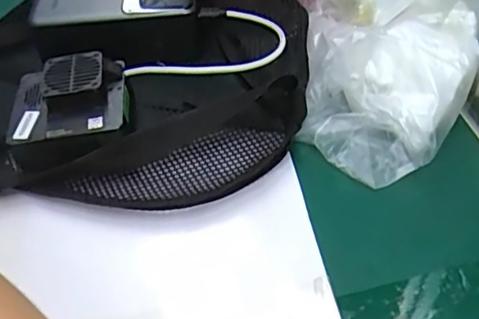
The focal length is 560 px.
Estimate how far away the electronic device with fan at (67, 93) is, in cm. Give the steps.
Endpoints: (12, 108), (127, 91)
Real size ~ 7.9 cm
Size in the image = sqrt((127 - 12)**2 + (108 - 91)**2) = 116 px
Distance = focal length * real size / size in the image = 560 * 7.9 / 116 = 38.1 cm
